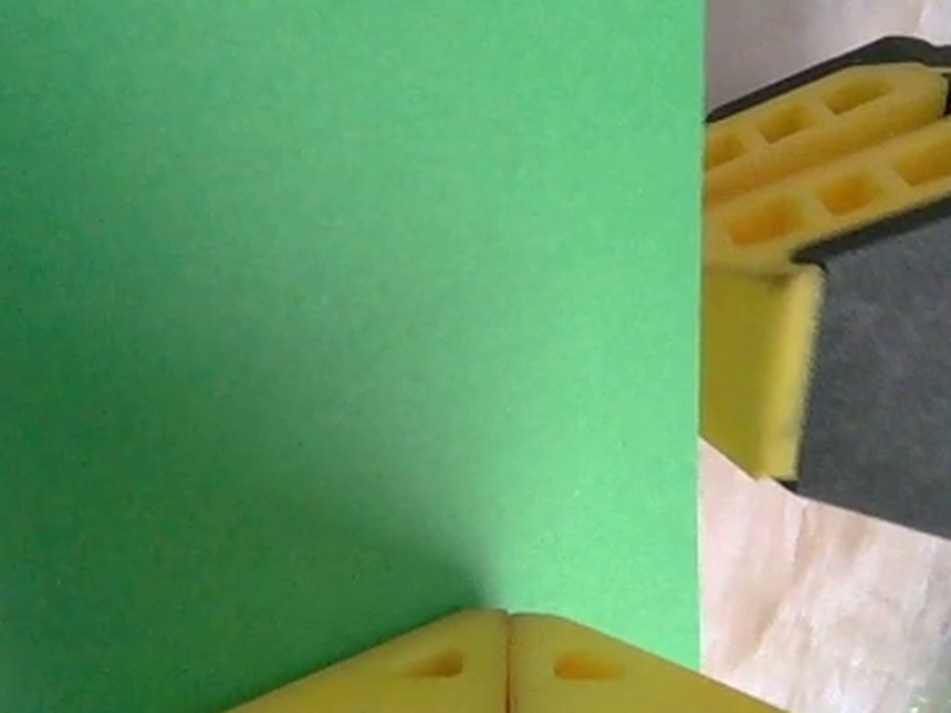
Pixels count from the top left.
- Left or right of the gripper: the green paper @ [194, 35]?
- Left.
